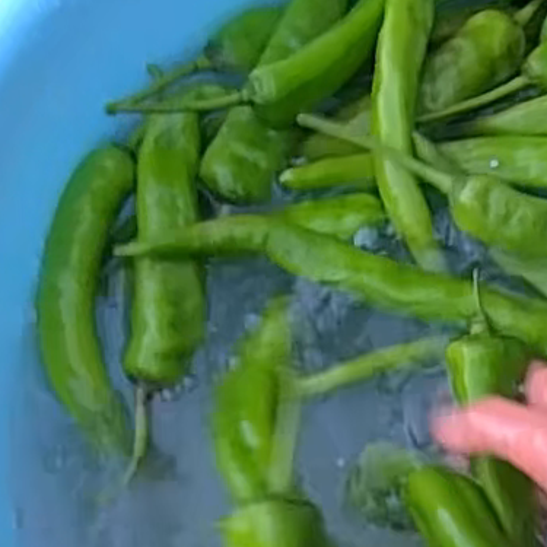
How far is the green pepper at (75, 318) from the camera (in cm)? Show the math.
Edges: (108, 142), (102, 448)
True size ≈ 13.3 cm
Apparent size = √((108 − 102)² + (448 − 142)²) = 306 px
Focal length ≈ 980 px
Depth = focal length × true size ÷ apparent size = 980 × 13.3 ÷ 306 = 42.6 cm
